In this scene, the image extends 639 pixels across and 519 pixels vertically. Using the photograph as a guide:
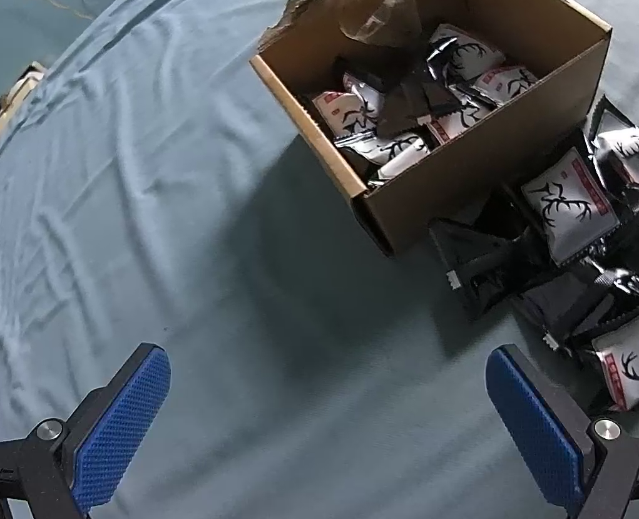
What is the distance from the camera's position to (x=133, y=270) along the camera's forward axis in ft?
0.946

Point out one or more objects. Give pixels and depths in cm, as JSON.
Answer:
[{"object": "wrinkled blue sheet", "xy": [209, 246], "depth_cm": 26.7}]

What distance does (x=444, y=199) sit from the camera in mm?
188

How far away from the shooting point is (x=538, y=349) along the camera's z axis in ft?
0.562

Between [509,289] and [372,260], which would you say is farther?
[372,260]

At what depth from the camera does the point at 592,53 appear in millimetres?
139

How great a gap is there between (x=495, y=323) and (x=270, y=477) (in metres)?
0.151

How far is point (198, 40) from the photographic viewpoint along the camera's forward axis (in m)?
0.383

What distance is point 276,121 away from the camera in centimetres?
28.5

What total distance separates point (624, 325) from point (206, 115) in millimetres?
347

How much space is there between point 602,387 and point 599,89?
19.6 centimetres

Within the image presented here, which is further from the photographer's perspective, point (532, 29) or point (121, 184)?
point (121, 184)

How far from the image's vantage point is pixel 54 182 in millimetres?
402

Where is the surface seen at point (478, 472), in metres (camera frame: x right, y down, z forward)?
(0.078, 0.109, 0.161)

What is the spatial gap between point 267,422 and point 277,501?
49mm

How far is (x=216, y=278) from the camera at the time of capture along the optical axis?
0.255m

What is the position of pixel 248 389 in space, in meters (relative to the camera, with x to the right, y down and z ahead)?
(-0.043, 0.078, 0.220)

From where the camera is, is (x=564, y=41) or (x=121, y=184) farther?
(x=121, y=184)
